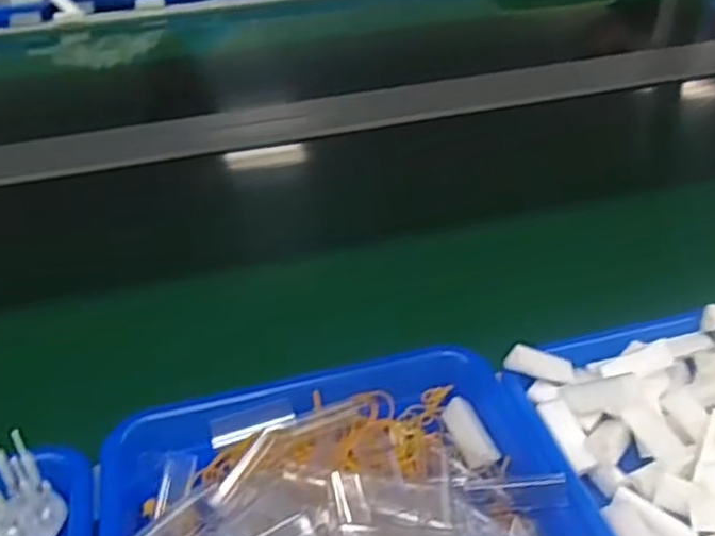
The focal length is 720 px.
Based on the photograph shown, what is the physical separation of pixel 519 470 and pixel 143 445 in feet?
0.750

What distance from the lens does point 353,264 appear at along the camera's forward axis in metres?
1.472

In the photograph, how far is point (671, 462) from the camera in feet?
1.364

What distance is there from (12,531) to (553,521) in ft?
0.962

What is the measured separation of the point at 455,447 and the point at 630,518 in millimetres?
106

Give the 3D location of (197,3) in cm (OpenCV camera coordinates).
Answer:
(-28.5, -47.0, 126.2)

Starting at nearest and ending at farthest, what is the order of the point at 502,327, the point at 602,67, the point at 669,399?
the point at 669,399 → the point at 502,327 → the point at 602,67

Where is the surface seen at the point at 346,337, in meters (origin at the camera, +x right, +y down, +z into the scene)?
(-0.022, 0.139, 1.457)

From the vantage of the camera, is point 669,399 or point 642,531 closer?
point 642,531

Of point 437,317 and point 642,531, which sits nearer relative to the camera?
point 642,531

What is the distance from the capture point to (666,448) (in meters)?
0.419

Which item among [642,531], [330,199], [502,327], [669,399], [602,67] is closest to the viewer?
[642,531]

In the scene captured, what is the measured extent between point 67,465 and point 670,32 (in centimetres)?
149.9

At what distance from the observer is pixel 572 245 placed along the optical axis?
1309 millimetres

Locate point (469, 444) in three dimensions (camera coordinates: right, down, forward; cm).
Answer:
(6.9, 10.8, 45.1)

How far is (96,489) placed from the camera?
42.1 cm

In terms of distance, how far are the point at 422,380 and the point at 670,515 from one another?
0.170 metres

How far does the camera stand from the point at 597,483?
1.427 feet

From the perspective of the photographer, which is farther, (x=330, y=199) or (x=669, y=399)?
(x=330, y=199)

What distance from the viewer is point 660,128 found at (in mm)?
1729

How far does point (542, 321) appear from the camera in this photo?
4.378 ft

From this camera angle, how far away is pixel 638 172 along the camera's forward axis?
70.61 inches
